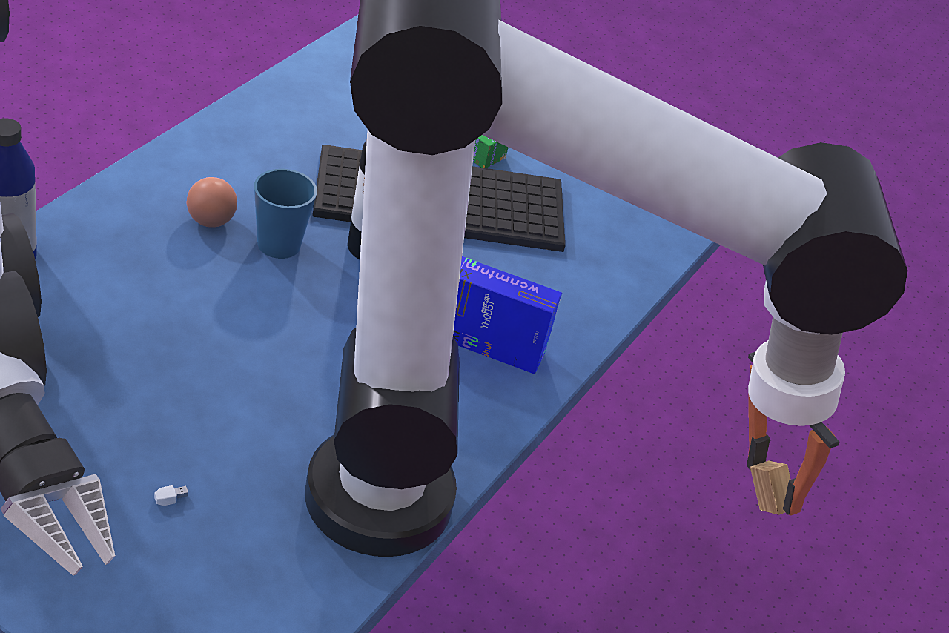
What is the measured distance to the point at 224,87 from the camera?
3028 mm

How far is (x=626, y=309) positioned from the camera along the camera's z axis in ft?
5.703

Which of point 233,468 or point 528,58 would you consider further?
point 233,468

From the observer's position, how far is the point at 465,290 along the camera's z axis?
1590 mm

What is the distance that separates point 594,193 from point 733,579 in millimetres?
741

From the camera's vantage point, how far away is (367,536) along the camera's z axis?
4.549 feet

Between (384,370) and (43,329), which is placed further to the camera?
(43,329)

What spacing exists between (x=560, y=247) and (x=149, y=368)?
52.0 centimetres

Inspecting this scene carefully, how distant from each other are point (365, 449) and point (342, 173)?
564mm

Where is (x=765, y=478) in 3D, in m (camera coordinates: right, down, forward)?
(0.277, 0.154, 1.430)

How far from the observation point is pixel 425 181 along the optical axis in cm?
114.9

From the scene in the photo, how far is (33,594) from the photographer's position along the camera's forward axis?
1.312 m

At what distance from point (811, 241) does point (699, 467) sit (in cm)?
134.0

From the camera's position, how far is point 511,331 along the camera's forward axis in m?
1.603

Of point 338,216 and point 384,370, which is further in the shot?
point 338,216

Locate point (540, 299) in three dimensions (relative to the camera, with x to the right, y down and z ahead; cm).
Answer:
(7.0, -1.8, 158.1)

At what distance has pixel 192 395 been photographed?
1519 millimetres
